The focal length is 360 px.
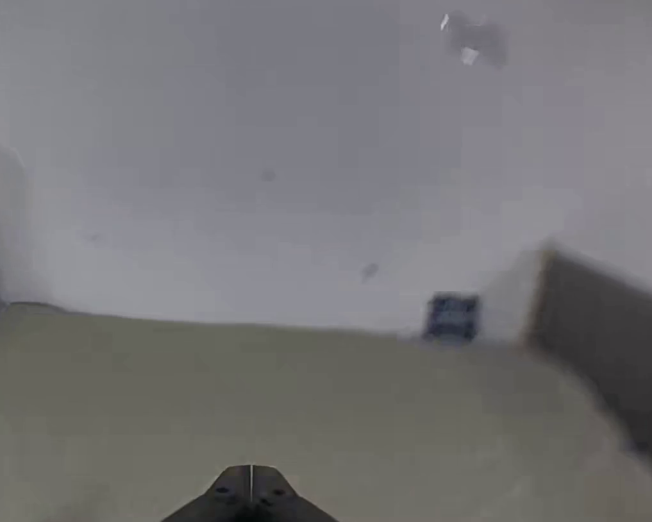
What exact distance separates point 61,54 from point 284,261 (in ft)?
3.923

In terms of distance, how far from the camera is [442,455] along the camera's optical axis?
56.6 cm

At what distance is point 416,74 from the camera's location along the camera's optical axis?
1067mm

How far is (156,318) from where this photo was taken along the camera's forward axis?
1192mm

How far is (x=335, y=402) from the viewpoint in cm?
73.0

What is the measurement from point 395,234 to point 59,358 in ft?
3.435

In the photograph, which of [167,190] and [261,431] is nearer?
[261,431]

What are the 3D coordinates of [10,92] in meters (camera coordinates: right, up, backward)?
(-1.245, 0.777, -1.027)

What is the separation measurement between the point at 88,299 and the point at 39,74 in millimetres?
959

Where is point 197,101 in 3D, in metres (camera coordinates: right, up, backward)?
(-0.393, 0.535, -1.076)

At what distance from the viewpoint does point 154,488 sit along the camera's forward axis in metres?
0.411

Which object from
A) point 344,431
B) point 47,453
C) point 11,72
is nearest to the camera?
point 47,453

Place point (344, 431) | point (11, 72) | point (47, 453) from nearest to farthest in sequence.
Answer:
point (47, 453) → point (344, 431) → point (11, 72)

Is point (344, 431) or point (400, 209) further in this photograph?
point (400, 209)

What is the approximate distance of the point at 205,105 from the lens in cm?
108.0

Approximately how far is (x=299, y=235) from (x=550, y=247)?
854mm

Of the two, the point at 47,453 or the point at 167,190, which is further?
the point at 167,190

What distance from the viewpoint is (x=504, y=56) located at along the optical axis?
1.047 meters

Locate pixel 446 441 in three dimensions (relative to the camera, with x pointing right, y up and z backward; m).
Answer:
(0.238, -0.324, -0.607)

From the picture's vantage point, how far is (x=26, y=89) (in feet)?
3.384

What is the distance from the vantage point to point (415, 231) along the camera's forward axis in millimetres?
1155

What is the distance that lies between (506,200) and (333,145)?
0.590m

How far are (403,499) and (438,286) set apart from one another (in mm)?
809
